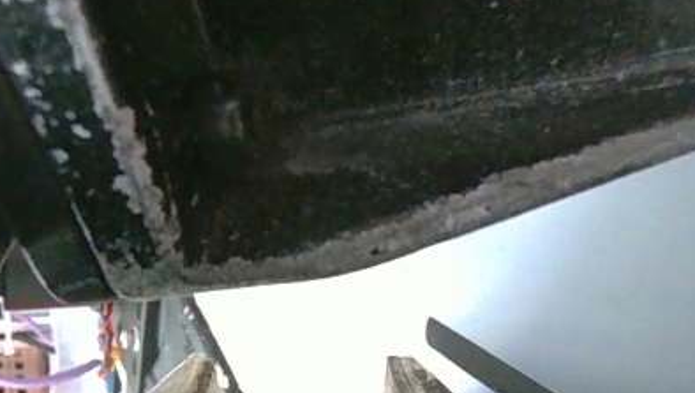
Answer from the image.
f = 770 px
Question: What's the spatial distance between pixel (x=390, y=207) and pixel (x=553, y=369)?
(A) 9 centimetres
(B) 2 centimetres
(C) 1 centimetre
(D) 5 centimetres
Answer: A

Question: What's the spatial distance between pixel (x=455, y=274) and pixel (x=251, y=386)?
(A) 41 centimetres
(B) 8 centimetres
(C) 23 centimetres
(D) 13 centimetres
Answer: D

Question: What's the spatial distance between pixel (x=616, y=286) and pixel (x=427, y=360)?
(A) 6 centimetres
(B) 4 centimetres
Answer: A

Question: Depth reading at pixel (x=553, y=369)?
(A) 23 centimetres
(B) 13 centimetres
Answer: B

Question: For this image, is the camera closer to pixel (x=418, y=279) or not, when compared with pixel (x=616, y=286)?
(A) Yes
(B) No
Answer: B

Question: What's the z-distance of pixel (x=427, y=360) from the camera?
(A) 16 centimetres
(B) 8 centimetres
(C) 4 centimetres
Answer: A

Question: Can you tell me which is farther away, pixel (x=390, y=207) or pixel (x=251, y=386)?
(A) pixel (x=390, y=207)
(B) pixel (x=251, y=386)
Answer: B

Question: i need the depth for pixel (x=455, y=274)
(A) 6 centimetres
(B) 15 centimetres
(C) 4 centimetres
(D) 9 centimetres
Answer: B

